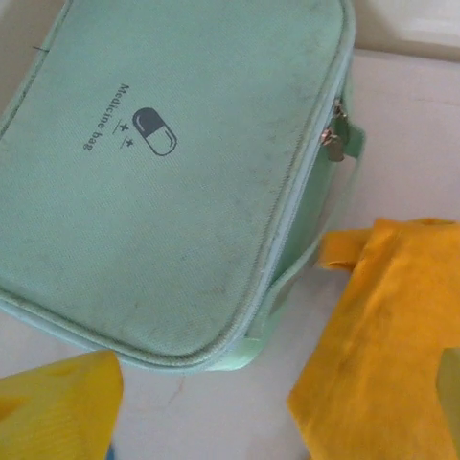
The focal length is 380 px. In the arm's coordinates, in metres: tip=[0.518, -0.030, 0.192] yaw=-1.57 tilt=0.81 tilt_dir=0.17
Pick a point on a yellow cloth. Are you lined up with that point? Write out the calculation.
Yellow cloth: pixel (418, 299)
Going straight down, the gripper lands at: (322, 367)
Gap right in the picture ~ 0.061 m
Gap up in the picture ~ 0.039 m
Picture right, in the arm's axes = (cos(yaw), sin(yaw)) = (cos(-1.57), sin(-1.57)) = (0.001, -1.000)
Picture up, in the arm's axes = (-sin(yaw), cos(yaw)) = (1.000, 0.001)
Move = gap right * picture right + gap up * picture up = 0.061 * (0.001, -1.000) + 0.039 * (1.000, 0.001) = (0.039, -0.061) m
Goal = tip + move = (0.518, -0.030) + (0.039, -0.061) = (0.557, -0.091) m
Distance to move = sqrt(0.039**2 + (-0.061)**2) = 0.072 m
Lined up (within 0.02 m)? 0.072 >= 0.02, so no
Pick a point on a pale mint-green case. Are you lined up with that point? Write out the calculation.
Pale mint-green case: pixel (148, 184)
Going straight down, the gripper lands at: (322, 367)
Gap right in the picture ~ -0.093 m
Gap up in the picture ~ 0.102 m
Picture right, in the arm's axes = (cos(yaw), sin(yaw)) = (cos(-1.57), sin(-1.57)) = (0.001, -1.000)
Picture up, in the arm's axes = (-sin(yaw), cos(yaw)) = (1.000, 0.001)
Move = gap right * picture right + gap up * picture up = -0.093 * (0.001, -1.000) + 0.102 * (1.000, 0.001) = (0.102, 0.093) m
Goal = tip + move = (0.518, -0.030) + (0.102, 0.093) = (0.620, 0.063) m
Distance to move = sqrt(0.102**2 + 0.093**2) = 0.138 m
Lined up (within 0.02 m)? 0.138 >= 0.02, so no
